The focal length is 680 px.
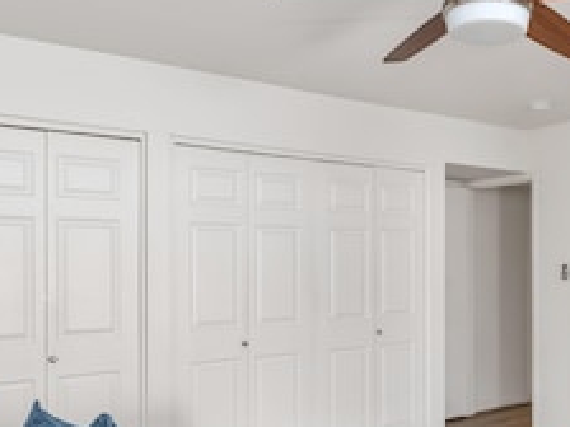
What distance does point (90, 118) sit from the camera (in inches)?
147

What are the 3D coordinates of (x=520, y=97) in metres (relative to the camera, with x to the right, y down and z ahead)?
(1.52, -0.73, 4.26)

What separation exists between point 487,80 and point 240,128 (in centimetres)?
145

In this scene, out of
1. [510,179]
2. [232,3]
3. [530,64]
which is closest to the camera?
[232,3]

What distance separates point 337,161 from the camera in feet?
14.6

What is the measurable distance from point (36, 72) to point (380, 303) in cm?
237

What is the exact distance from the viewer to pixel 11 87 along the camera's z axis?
3.59m

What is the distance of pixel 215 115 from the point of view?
13.3 feet

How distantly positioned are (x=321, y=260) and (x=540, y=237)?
187 centimetres

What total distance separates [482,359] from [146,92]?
3.85 metres

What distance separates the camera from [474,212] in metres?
6.11

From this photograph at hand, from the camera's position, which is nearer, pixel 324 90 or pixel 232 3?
pixel 232 3

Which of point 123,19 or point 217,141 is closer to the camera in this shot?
point 123,19

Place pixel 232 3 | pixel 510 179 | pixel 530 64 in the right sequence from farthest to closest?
pixel 510 179 → pixel 530 64 → pixel 232 3

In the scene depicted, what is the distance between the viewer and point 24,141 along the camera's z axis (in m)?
3.63

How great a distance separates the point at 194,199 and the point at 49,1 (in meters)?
1.22

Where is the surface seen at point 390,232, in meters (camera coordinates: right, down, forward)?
(0.75, 0.14, 4.60)

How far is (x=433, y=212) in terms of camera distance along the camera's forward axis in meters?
4.76

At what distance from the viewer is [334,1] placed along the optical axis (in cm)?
291

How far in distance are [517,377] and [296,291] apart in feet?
10.3

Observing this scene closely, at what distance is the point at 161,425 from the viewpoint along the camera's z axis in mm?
3732

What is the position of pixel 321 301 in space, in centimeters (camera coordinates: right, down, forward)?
(26, 57, 433)
